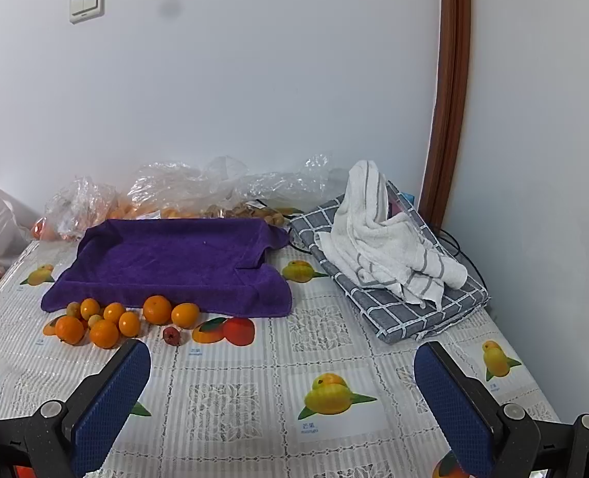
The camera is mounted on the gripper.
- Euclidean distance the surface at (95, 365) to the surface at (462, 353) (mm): 480
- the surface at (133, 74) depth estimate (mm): 545
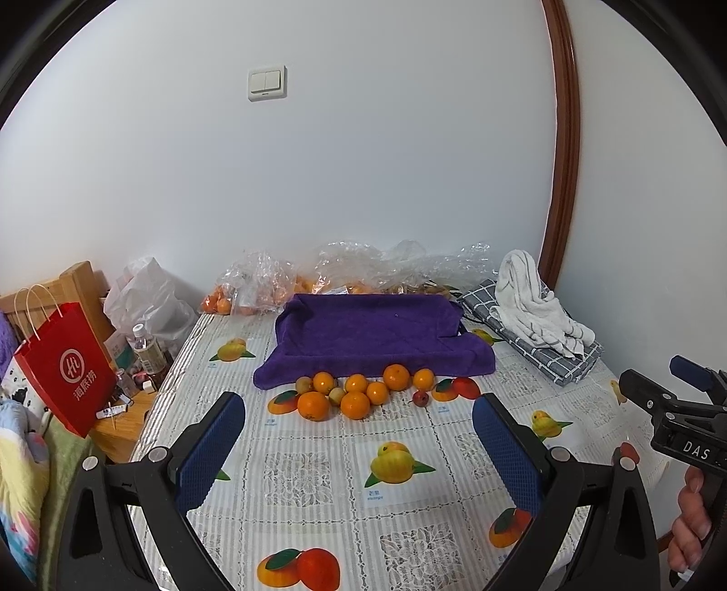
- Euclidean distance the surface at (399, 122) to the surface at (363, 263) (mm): 348
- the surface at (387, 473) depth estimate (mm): 291
